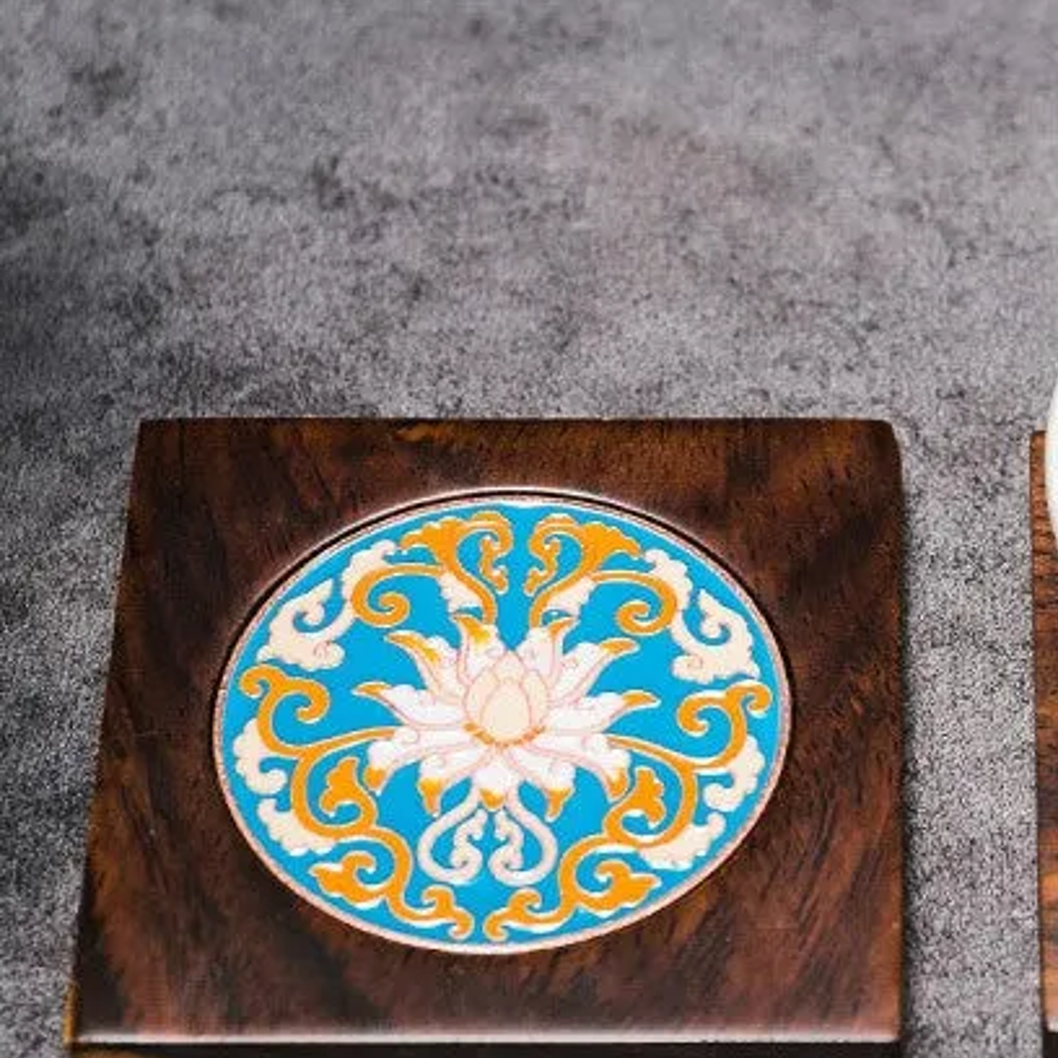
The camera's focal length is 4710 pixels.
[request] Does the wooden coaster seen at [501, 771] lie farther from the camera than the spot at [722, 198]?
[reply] Nope
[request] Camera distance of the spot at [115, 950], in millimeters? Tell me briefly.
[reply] Measured from the camera, the spot at [115, 950] is 492 millimeters away.
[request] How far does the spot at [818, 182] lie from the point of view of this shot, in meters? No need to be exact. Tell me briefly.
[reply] The z-distance from the camera to the spot at [818, 182] is 0.59 meters.
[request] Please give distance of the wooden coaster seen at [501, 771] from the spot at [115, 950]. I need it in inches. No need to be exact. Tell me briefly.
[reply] Straight-line distance, the wooden coaster seen at [501, 771] to the spot at [115, 950]: 2 inches.
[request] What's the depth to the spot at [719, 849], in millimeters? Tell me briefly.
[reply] Measured from the camera, the spot at [719, 849] is 500 millimeters away.
